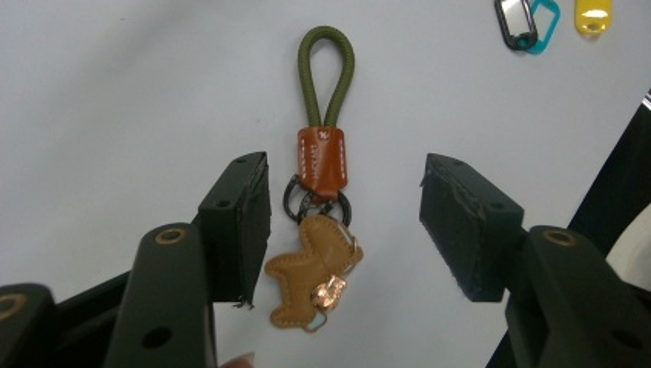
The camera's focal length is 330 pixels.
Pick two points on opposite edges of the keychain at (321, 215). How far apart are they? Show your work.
Actual size ≈ 16.1 cm
Edges: (304, 329), (348, 40)
Size in the image = √((348 - 304)² + (329 - 40)²) = 292 px
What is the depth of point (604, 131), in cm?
22.8
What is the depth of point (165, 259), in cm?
6.7
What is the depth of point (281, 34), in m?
0.197
